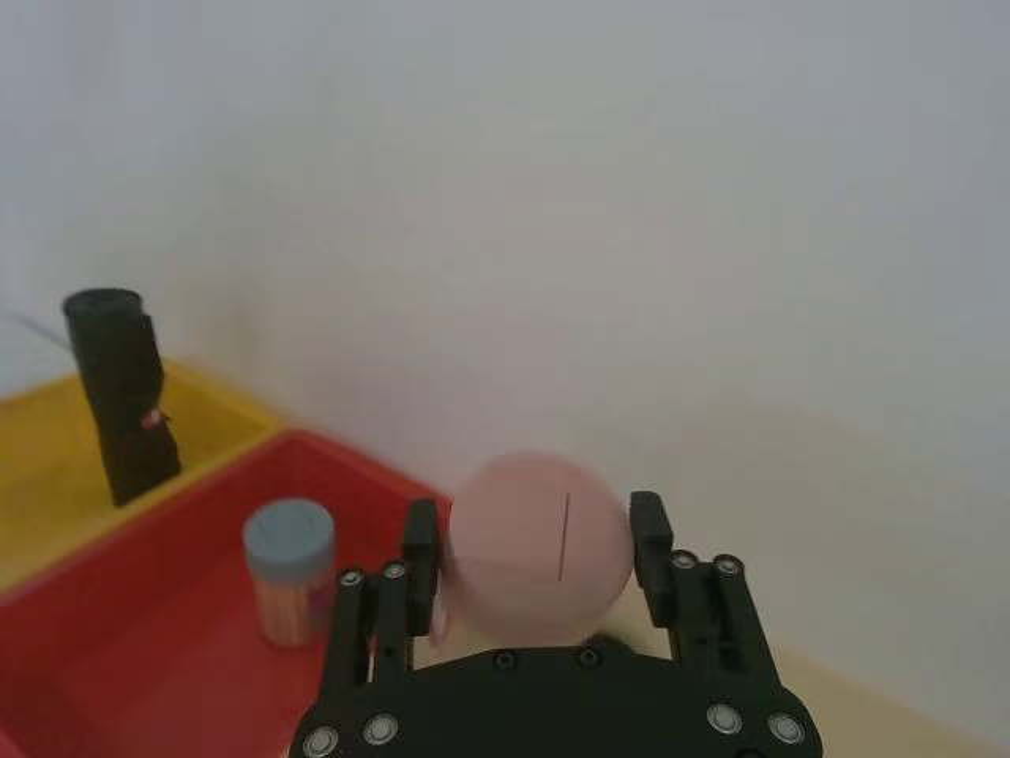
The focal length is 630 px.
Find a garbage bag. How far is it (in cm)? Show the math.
Pixel: (120, 387)
Endpoints: (86, 402), (163, 383)
Size in the image = sqrt((163 - 86)^2 + (402 - 383)^2) = 79 px
Actual size ≈ 5.1 cm
Distance = focal length * actual size / size in the image = 630 * 5.1 / 79 = 40.7 cm
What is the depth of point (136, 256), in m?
0.53
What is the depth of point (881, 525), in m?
0.30
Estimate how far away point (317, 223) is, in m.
0.41
